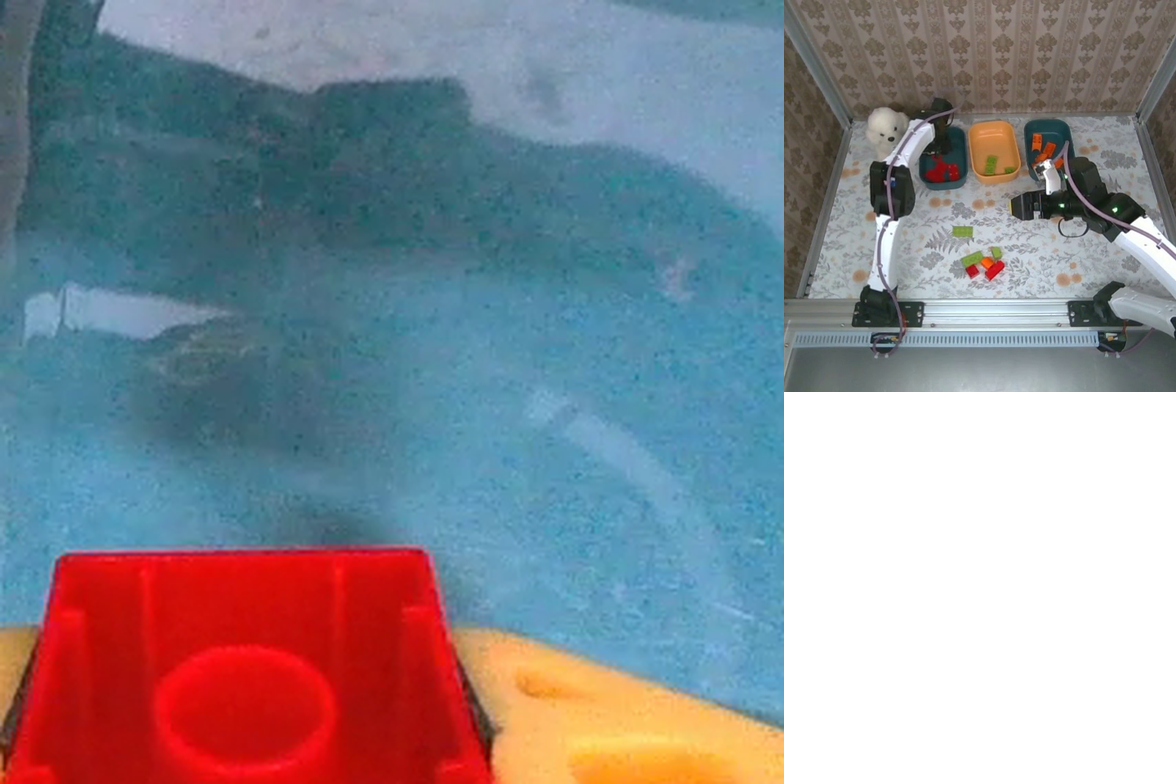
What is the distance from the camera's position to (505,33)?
0.411 feet

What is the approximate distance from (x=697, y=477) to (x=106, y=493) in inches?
2.89

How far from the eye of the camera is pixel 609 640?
0.467 ft

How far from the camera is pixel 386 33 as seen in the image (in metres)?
0.12

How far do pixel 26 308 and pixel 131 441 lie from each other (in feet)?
0.07

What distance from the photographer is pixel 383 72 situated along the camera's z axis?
126 millimetres

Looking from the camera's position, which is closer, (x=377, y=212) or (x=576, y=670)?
(x=576, y=670)

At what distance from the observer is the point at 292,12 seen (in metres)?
0.12

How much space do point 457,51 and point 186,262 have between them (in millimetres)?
41

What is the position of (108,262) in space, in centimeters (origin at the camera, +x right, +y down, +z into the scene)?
(-3.5, -1.6, 12.9)

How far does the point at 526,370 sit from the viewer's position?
0.14 meters

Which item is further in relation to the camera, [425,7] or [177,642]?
[425,7]

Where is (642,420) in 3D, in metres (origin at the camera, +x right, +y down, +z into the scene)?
(0.030, 0.003, 0.137)

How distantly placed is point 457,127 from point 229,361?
1.57 inches

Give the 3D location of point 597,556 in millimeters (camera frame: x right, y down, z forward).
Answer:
(25, 20, 140)

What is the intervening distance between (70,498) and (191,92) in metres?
0.05

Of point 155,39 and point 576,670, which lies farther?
point 155,39

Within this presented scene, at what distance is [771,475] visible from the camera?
0.454 feet

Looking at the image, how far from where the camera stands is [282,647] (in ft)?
0.29

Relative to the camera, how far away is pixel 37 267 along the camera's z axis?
0.13 meters

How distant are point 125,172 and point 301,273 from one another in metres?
0.03
